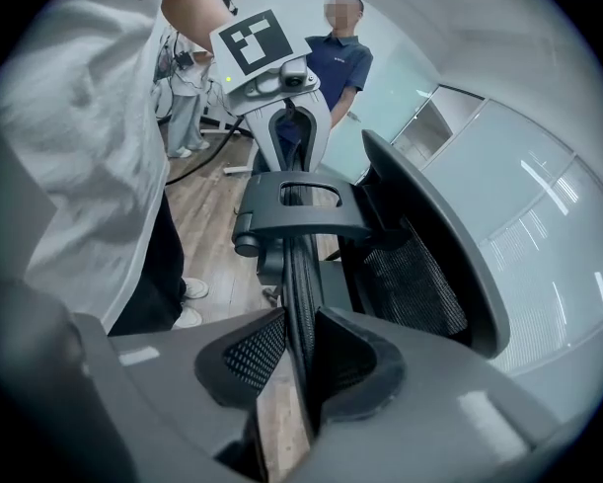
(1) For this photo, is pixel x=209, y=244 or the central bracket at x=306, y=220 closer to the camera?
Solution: The central bracket at x=306, y=220
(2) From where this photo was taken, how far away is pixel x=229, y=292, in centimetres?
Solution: 100.5 centimetres
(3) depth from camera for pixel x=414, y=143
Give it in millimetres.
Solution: 2237 millimetres
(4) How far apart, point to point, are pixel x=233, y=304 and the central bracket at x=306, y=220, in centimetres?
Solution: 109.7 centimetres
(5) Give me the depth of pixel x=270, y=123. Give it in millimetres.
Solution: 147 millimetres
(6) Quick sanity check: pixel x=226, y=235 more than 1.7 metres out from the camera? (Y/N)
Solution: N
